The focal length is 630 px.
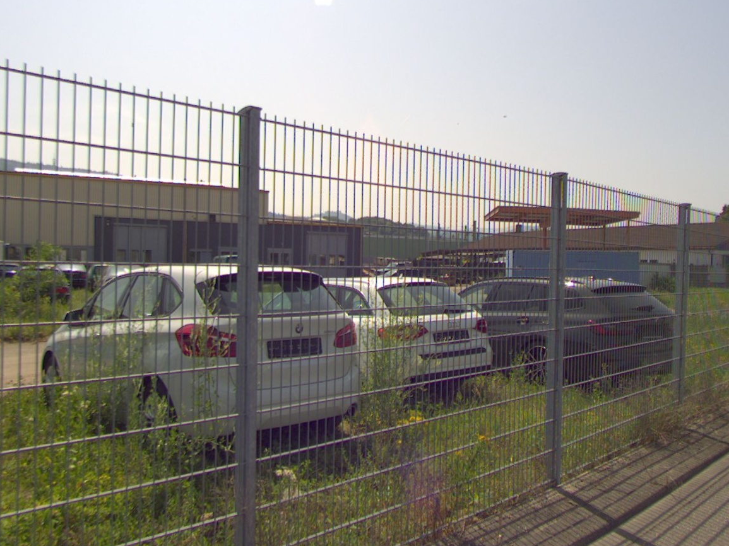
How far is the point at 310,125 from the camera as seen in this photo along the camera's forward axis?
276cm

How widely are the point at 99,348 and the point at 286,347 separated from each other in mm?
1507

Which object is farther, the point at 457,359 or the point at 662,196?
the point at 457,359

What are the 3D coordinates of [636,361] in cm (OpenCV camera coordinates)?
(229, 72, 535)

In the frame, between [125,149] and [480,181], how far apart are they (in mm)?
2148

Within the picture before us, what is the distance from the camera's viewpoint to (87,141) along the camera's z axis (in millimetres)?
2115

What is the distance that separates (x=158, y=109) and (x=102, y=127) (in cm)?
24

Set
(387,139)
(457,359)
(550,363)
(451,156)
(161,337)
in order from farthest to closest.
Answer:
(550,363) → (457,359) → (161,337) → (451,156) → (387,139)

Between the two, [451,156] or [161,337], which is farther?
[161,337]

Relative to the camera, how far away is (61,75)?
208 centimetres

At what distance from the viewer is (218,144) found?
2457 mm

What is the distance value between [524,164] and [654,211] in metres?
2.22

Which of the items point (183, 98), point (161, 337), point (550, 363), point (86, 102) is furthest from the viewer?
point (550, 363)

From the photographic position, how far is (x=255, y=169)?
2.57 meters

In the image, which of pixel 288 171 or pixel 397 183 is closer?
pixel 288 171

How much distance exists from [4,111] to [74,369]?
12.5 feet

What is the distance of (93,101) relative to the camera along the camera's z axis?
7.24 feet

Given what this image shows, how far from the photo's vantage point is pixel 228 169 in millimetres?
2514

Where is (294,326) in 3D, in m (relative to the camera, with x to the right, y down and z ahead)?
(-0.55, 0.40, 4.89)

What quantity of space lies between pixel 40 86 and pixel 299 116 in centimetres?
105

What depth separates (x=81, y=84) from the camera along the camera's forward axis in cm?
215

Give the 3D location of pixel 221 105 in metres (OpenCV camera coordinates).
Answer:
(-0.57, -0.64, 2.48)

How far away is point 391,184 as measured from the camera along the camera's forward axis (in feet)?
10.3
